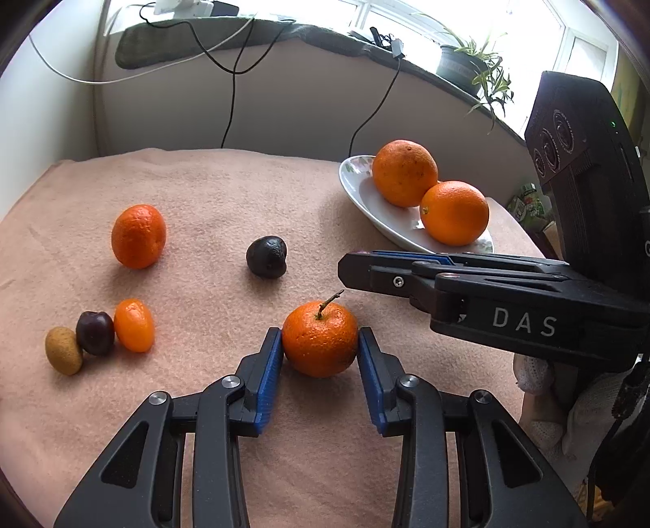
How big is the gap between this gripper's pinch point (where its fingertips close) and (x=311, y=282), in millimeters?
42

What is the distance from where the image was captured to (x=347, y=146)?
43.1 cm

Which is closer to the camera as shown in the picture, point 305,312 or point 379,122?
point 305,312

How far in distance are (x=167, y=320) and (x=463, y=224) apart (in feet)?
0.782

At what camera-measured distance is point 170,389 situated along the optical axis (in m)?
0.093

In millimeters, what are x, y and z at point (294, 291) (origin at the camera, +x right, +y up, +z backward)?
(-16, -14, -155)

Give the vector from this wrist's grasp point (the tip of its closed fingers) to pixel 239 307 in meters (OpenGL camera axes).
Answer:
(-0.046, 0.013, -0.006)

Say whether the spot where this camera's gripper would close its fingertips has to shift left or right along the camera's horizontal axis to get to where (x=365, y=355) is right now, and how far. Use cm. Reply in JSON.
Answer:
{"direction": "right", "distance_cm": 1.9}

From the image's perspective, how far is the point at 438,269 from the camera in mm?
84

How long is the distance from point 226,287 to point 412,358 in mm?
121

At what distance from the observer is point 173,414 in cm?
6.1

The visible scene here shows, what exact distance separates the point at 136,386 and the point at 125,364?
0.014 meters

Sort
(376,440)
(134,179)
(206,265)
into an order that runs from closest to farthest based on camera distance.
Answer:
(376,440)
(206,265)
(134,179)

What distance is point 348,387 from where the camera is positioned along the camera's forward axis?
0.119 meters

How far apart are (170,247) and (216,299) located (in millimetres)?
56

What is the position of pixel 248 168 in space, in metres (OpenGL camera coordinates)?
(-0.075, 0.106, -0.238)

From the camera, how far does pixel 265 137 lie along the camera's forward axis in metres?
0.381

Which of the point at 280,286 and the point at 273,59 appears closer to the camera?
the point at 280,286

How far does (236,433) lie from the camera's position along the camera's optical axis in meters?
0.064

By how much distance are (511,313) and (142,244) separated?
0.562 feet

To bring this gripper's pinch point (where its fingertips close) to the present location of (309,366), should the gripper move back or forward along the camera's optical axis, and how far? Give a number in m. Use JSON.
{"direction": "back", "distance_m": 0.028}

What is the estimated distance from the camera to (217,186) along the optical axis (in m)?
0.204

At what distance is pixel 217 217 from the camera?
178 mm

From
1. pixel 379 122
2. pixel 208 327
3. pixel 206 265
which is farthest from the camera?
pixel 379 122

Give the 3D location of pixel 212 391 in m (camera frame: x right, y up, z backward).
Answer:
(-0.036, -0.040, -0.070)

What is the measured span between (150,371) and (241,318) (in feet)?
0.196
